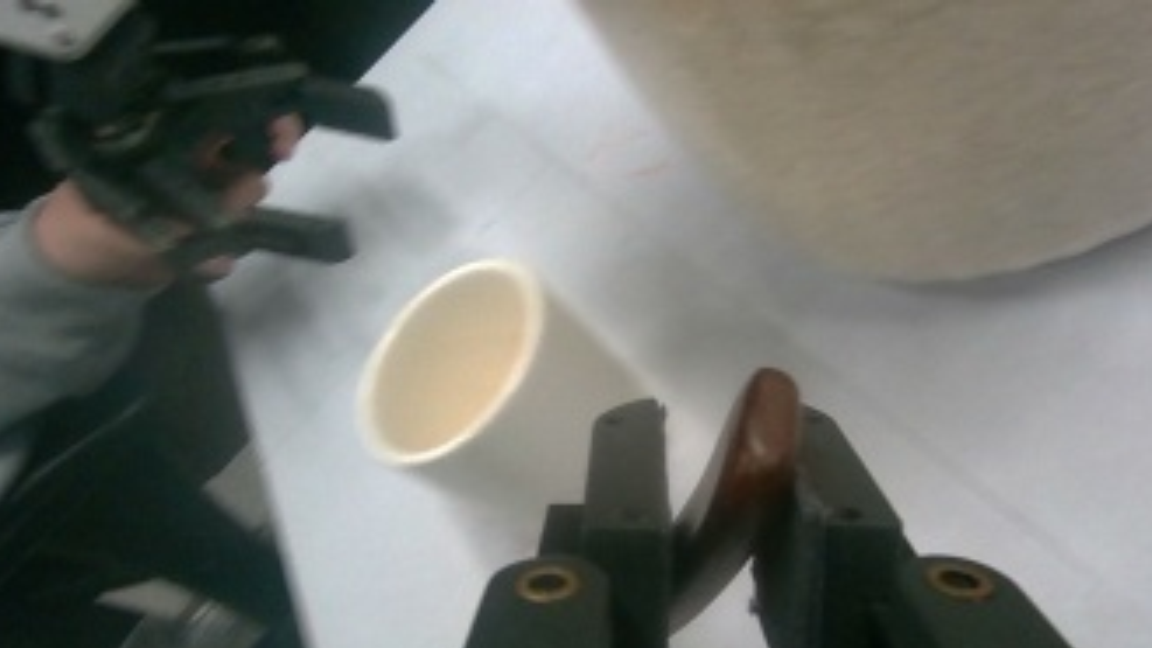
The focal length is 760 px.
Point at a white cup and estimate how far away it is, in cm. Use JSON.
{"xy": [435, 404], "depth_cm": 22.7}
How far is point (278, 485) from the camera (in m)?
0.345
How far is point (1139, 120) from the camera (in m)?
0.144
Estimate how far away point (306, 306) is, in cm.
40.9
